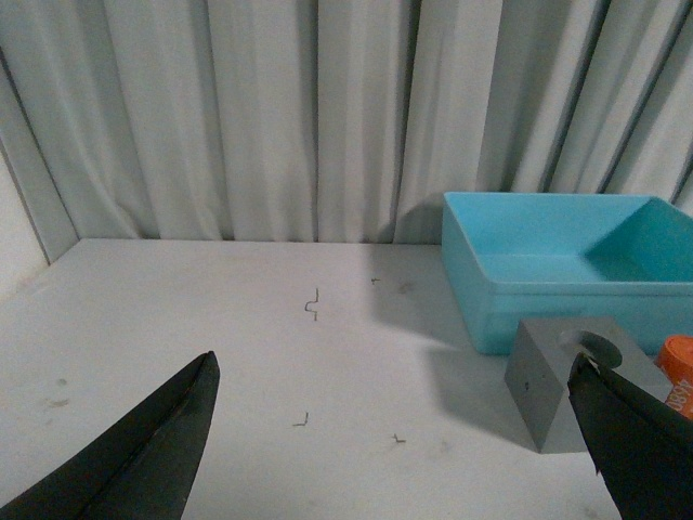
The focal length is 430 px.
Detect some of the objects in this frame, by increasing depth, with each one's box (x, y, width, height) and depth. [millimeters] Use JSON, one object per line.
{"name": "orange cup", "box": [655, 335, 38, 84], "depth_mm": 364}
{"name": "gray rectangular block", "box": [505, 316, 166, 137], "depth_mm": 365}
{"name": "gray curtain", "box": [0, 0, 693, 258], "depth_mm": 574}

